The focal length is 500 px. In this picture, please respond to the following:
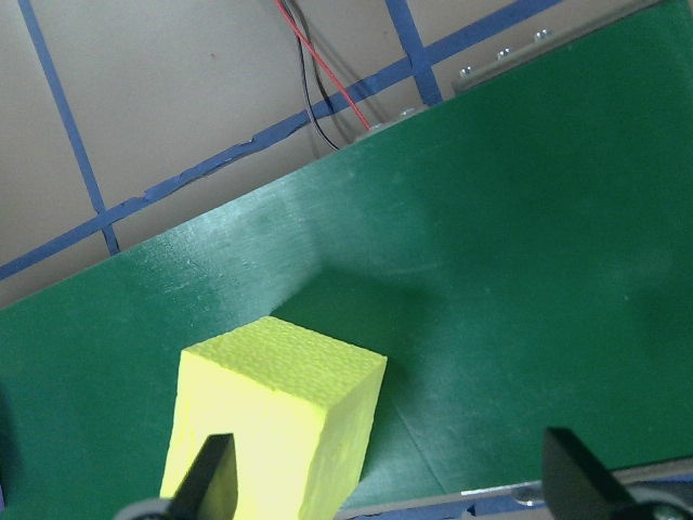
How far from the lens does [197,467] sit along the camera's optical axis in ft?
0.407

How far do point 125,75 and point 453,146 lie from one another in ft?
0.797

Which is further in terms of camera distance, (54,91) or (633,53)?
(54,91)

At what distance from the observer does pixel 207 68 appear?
0.994 ft

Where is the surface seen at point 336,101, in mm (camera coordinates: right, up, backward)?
(-8, 87, -277)

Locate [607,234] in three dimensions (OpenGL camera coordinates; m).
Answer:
(0.090, 0.009, -0.176)

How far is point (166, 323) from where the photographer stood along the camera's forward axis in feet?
0.824

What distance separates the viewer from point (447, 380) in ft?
0.665

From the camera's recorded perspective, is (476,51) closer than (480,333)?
No

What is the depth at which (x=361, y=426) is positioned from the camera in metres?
0.201

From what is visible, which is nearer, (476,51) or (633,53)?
(633,53)

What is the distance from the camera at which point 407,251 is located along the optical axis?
202mm

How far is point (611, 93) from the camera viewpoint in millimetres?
170

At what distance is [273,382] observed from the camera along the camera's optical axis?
0.171m

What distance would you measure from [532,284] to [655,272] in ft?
0.133

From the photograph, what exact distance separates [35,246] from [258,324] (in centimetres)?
25.5

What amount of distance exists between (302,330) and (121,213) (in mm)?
191

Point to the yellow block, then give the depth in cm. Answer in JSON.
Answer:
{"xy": [276, 416], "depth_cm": 16.8}
